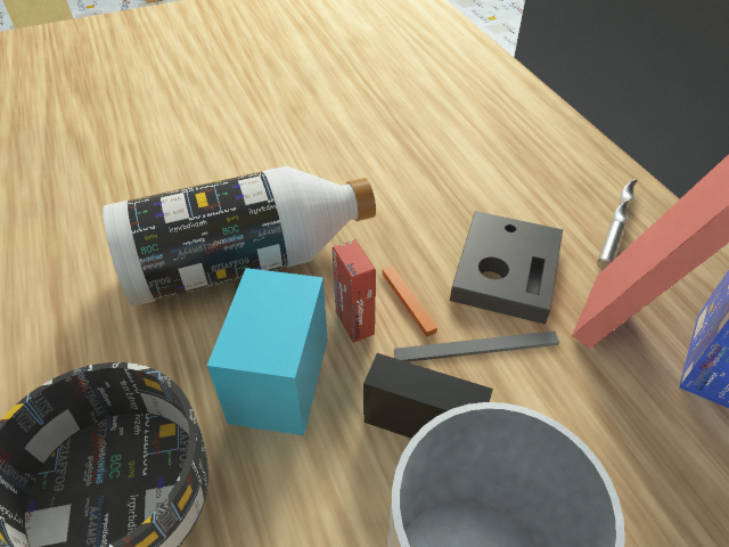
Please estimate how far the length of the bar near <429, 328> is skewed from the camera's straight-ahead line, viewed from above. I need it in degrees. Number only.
27
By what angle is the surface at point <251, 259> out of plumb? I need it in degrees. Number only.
3
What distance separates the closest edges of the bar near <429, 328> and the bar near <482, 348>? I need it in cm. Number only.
0.8
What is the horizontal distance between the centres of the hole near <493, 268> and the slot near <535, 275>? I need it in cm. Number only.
2.9
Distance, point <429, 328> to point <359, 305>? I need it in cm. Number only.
5.6
